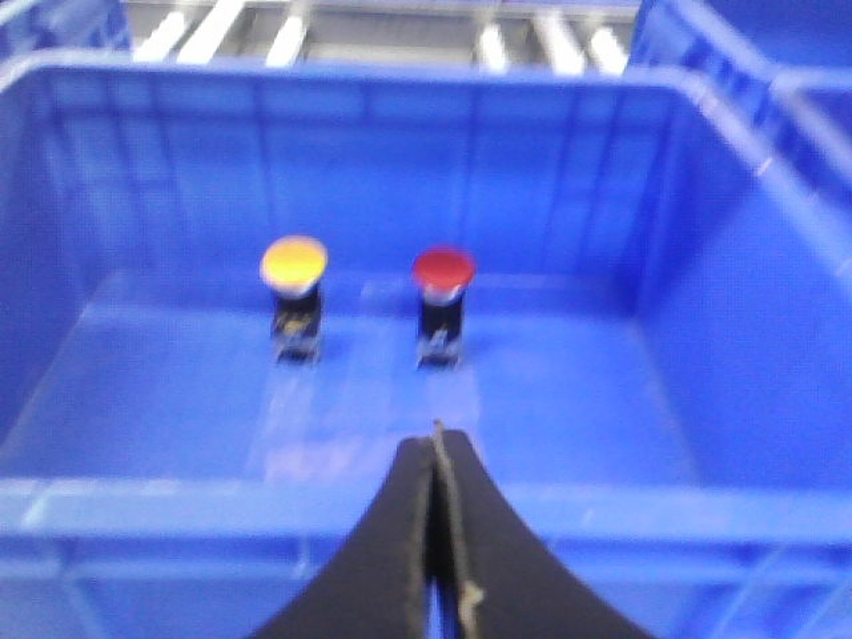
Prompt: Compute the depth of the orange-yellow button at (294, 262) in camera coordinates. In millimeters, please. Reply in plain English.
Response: The orange-yellow button at (294, 262) appears at a camera distance of 403 millimeters.

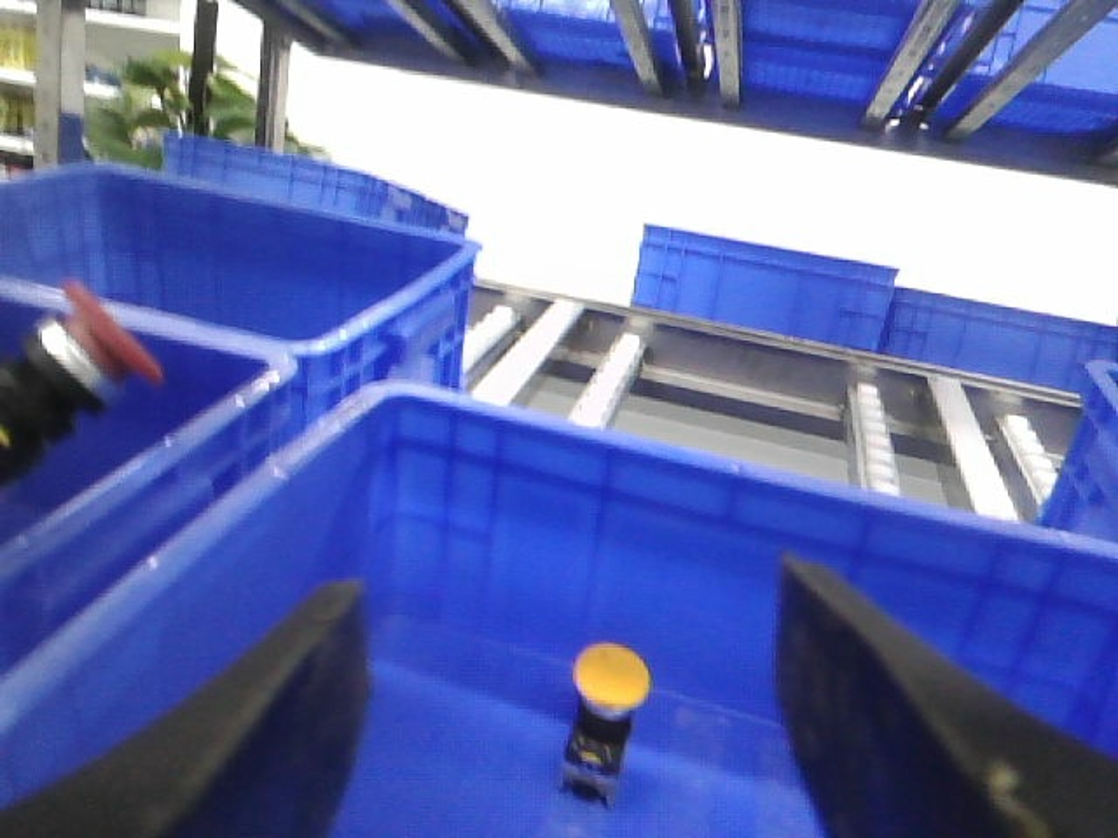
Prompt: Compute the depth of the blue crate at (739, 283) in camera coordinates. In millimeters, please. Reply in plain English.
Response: The blue crate at (739, 283) appears at a camera distance of 1486 millimeters.

